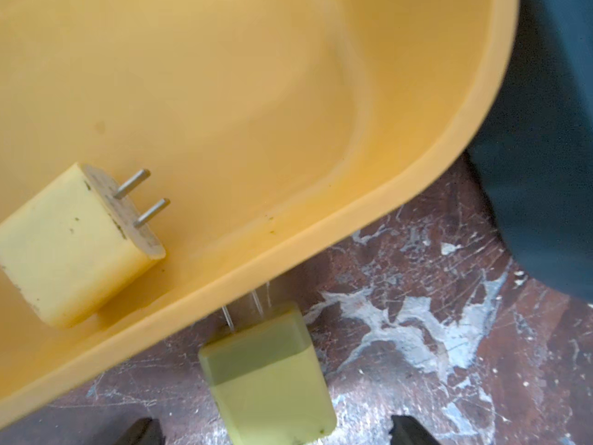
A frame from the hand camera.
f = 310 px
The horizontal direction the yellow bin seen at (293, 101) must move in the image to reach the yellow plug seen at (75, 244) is left.
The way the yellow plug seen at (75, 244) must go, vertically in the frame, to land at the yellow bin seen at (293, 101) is up.
